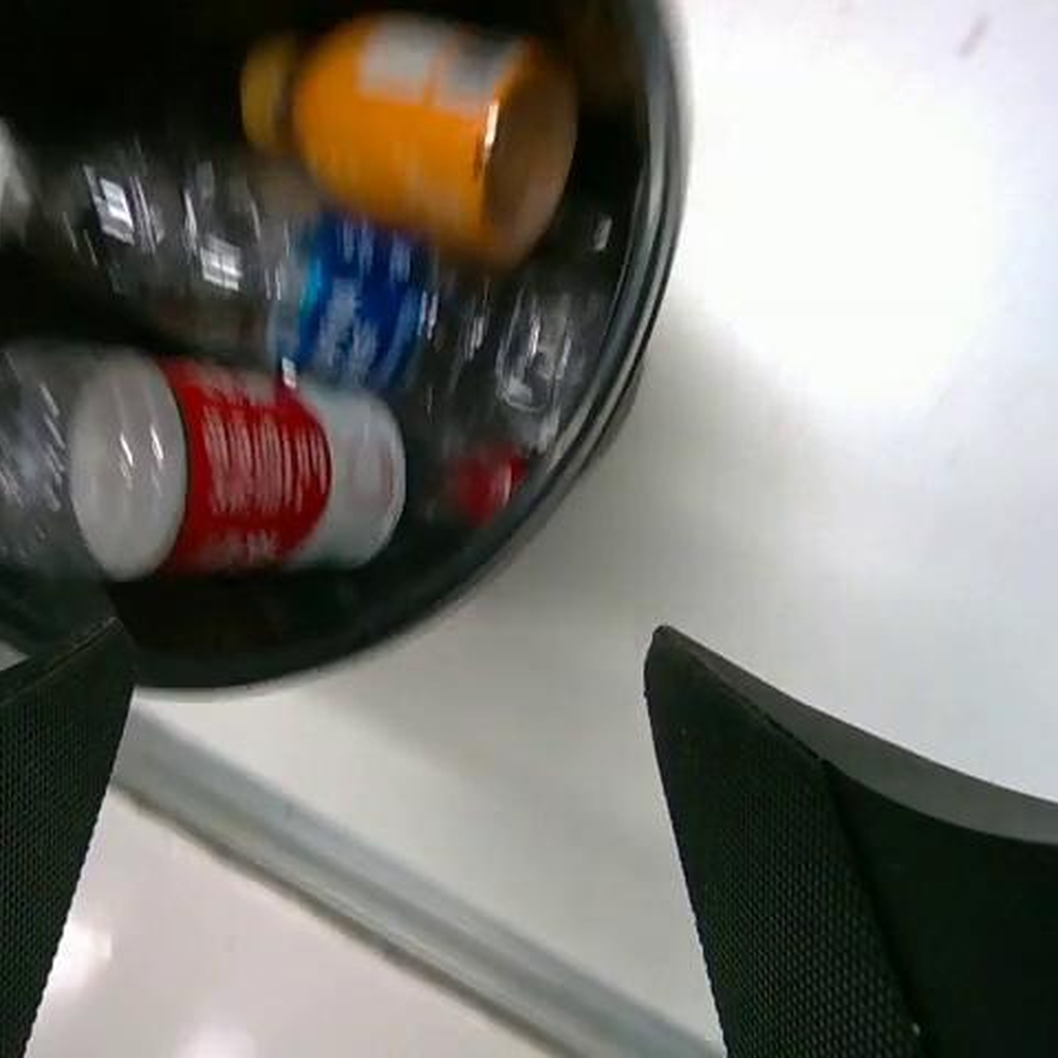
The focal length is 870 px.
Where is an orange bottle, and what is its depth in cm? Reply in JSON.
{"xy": [413, 122], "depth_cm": 27.4}
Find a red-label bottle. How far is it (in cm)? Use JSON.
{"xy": [192, 459], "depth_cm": 22.7}
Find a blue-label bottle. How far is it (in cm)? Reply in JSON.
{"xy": [358, 298], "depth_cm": 28.9}
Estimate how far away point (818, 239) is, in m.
0.395
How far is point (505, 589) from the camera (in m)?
0.456
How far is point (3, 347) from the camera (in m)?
0.291
